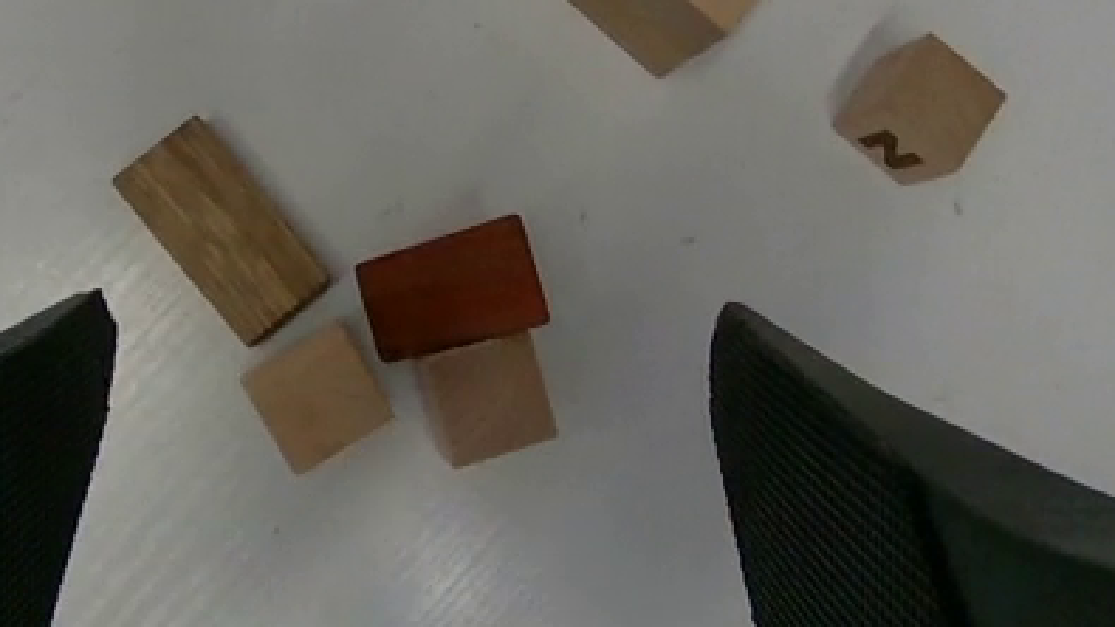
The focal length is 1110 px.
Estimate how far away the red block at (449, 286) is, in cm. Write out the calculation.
True size ≈ 2.9 cm
Opposite edges: (436, 240), (466, 343)
Size in the image = √((466 - 436)² + (343 - 240)²) = 107 px
Distance from the camera = focal length · true size / size in the image = 1110 · 2.9 / 107 = 30.1 cm
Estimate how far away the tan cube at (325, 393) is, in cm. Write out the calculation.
True size ≈ 3.0 cm
Opposite edges: (266, 427), (369, 368)
Size in the image = √((369 - 266)² + (427 - 368)²) = 119 px
Distance from the camera = focal length · true size / size in the image = 1110 · 3.0 / 119 = 28.0 cm
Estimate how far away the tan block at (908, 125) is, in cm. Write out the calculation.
True size ≈ 3.9 cm
Opposite edges: (877, 166), (961, 59)
Size in the image = √((961 - 877)² + (166 - 59)²) = 136 px
Distance from the camera = focal length · true size / size in the image = 1110 · 3.9 / 136 = 31.8 cm
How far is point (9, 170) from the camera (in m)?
0.309
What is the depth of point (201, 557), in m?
0.303
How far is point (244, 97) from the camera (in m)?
0.320
